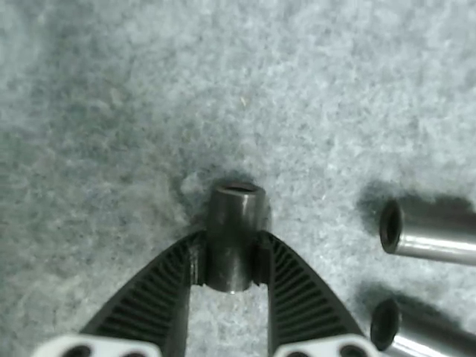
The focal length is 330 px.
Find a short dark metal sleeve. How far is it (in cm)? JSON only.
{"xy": [236, 204], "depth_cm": 10.4}
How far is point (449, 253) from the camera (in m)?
0.104
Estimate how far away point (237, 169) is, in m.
0.119
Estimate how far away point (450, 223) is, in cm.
10.3
